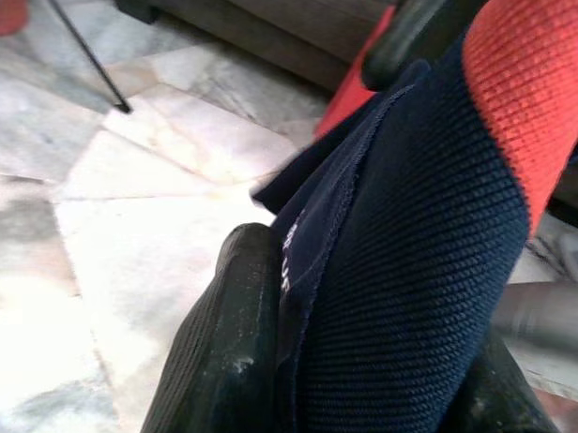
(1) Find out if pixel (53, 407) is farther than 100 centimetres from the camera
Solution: no
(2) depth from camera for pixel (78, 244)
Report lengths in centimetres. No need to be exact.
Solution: 80
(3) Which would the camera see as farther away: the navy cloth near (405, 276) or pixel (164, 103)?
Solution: pixel (164, 103)
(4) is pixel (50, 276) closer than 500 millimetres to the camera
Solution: no
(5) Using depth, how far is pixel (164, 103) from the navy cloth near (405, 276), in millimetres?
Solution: 1110
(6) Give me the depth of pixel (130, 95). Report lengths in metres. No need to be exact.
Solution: 1.04
